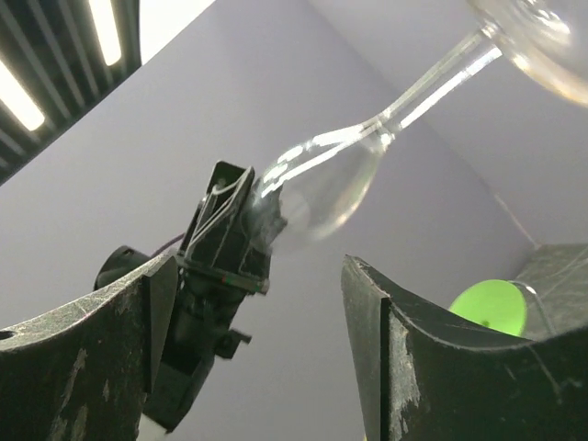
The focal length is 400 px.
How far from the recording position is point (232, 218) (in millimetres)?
270

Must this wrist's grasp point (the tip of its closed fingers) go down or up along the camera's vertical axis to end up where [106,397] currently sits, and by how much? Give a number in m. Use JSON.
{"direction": "down", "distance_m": 0.021}

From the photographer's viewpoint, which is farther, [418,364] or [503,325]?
[503,325]

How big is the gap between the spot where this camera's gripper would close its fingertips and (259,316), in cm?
64.4

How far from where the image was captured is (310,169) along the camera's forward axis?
0.669 feet

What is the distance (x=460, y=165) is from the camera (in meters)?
0.914

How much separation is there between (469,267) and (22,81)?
103.77 inches

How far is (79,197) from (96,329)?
713mm

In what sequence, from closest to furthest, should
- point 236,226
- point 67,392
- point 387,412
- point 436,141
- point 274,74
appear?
point 67,392 → point 387,412 → point 236,226 → point 274,74 → point 436,141

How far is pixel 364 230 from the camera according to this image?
841mm

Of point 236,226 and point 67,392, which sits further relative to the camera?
point 236,226

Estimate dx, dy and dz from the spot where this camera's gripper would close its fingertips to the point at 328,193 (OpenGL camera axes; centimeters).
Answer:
(3.1, 3.2, -5.6)

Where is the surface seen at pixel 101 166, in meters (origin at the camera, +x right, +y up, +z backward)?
(-0.356, 0.099, -0.715)

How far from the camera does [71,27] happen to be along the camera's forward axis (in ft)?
7.586

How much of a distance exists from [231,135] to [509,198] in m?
0.623

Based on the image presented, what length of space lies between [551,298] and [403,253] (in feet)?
0.908

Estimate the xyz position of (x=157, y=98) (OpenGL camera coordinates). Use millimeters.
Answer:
(-262, 234, -749)

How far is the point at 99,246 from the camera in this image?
2.312 ft

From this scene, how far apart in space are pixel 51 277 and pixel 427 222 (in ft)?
2.464

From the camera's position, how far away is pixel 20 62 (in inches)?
86.18

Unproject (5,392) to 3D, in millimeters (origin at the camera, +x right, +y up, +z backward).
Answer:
(-41, -24, -54)

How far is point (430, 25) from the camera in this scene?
27.16 inches

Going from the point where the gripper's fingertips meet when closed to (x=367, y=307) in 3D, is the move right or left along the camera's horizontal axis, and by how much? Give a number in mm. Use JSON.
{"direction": "right", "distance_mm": 33}

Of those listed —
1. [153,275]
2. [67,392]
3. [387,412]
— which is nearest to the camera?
[67,392]

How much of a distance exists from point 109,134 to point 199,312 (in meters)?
0.524

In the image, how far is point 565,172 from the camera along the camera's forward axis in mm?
734
